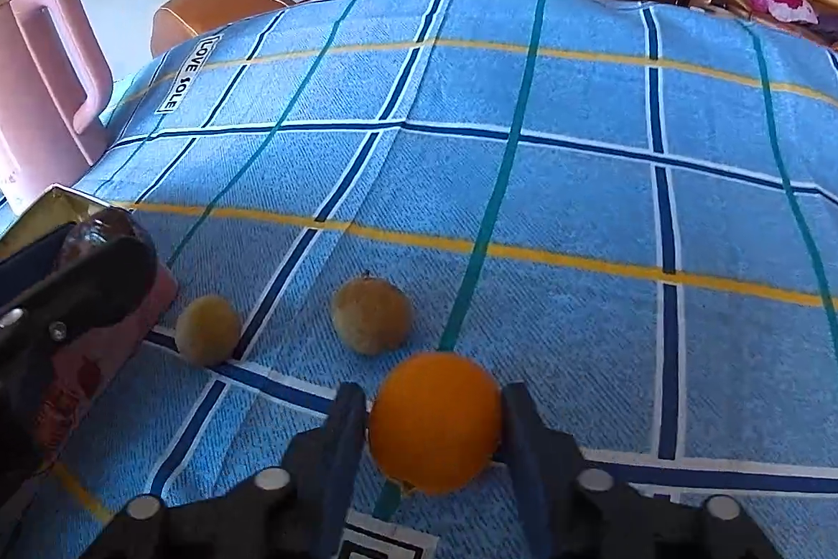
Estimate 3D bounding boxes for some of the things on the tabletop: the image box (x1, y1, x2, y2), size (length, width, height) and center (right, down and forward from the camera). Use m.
- small brown fruit: [331, 272, 412, 356]; [0.025, 0.022, 0.019]; [-0.015, 0.014, 0.147] m
- small brown fruit: [175, 295, 241, 366]; [0.026, 0.019, 0.018]; [-0.079, 0.021, 0.154] m

